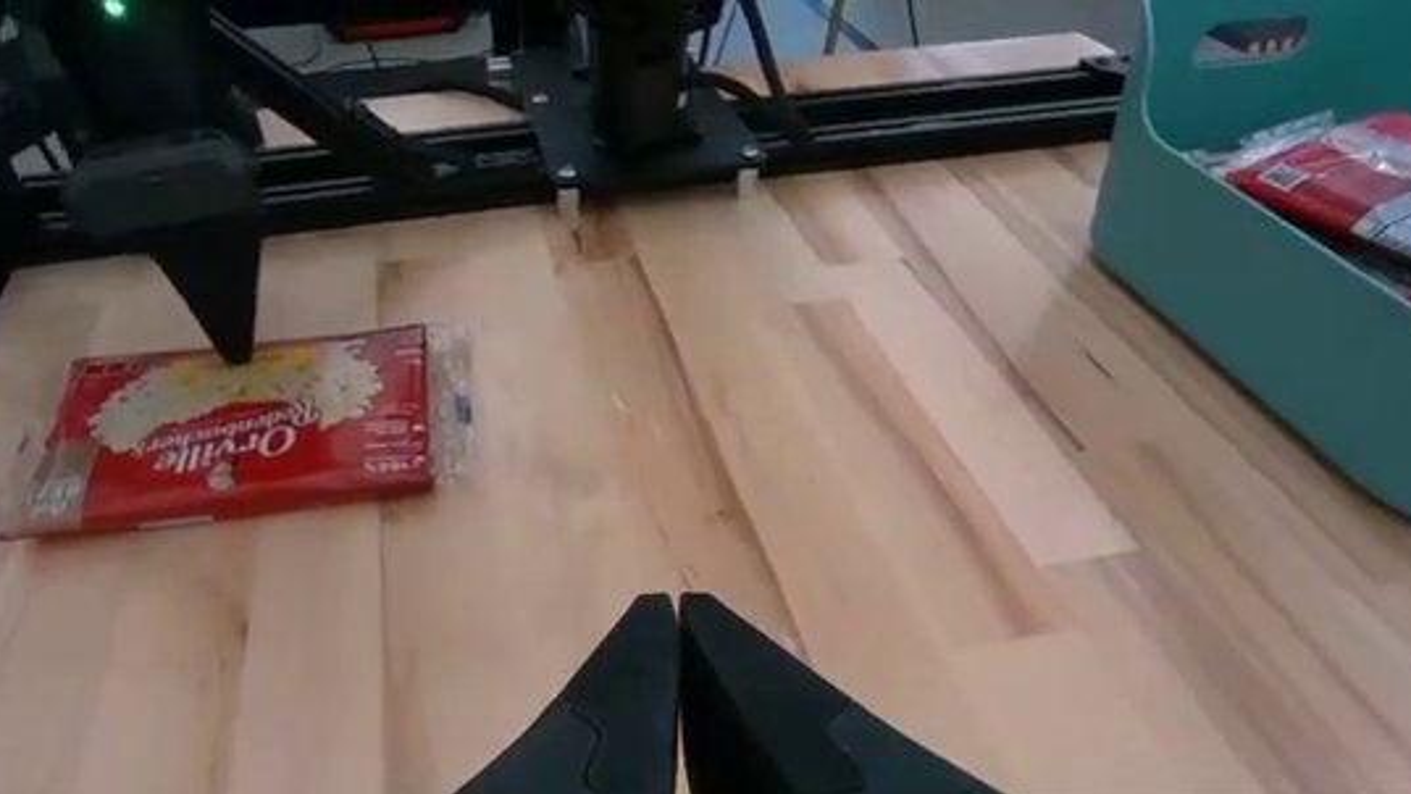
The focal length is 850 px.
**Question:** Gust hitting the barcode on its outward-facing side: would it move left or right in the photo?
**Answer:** left

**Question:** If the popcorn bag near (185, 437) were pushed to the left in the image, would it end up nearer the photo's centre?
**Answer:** no

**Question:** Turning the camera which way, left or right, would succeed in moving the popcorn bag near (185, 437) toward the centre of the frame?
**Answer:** left

